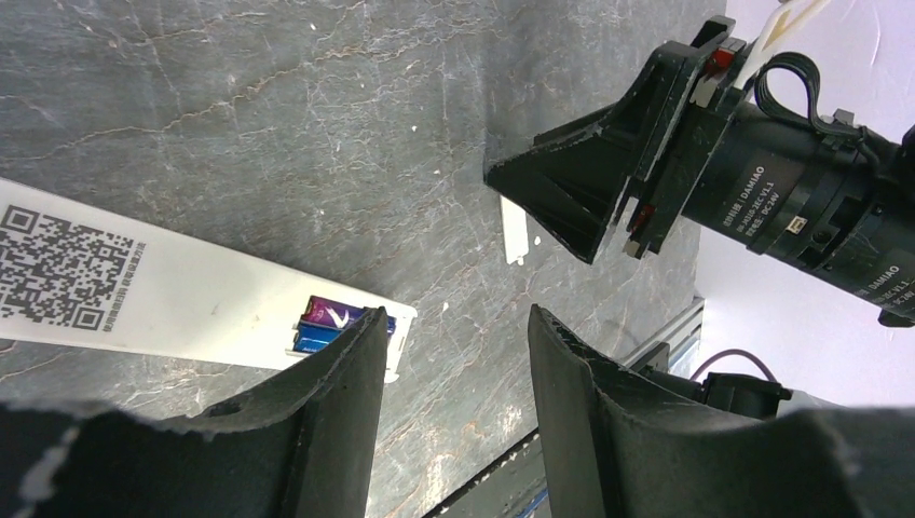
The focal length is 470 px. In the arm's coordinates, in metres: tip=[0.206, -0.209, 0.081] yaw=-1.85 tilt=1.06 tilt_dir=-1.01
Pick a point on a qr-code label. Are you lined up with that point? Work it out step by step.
Qr-code label: at (68, 263)
Where the gripper would land if lowered straight down: (354, 294)
Offset right in the picture ≈ -0.087 m
Offset up in the picture ≈ 0.024 m
Picture right, in the arm's axes = (cos(yaw), sin(yaw)) = (cos(-1.85), sin(-1.85)) = (-0.276, -0.961)
Picture up, in the arm's axes = (-sin(yaw), cos(yaw)) = (0.961, -0.276)
Move = offset right × picture right + offset up × picture up = -0.087 × (-0.276, -0.961) + 0.024 × (0.961, -0.276) = (0.047, 0.077) m
Goal = tip + move = (0.206, -0.209) + (0.047, 0.077) = (0.253, -0.132) m
Distance to move = √(0.047² + 0.077²) = 0.090 m
Lined up (within 0.02 m)? 0.090 ≥ 0.02, so no
